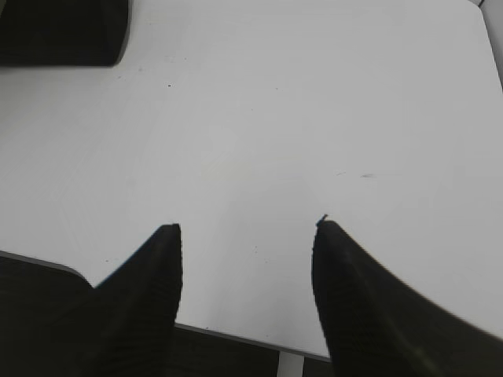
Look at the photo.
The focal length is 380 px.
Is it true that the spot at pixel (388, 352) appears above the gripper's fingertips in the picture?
no

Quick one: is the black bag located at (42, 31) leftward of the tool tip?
yes

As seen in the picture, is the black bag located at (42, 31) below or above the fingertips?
above

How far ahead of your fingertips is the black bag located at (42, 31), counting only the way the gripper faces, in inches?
about 12.8 inches

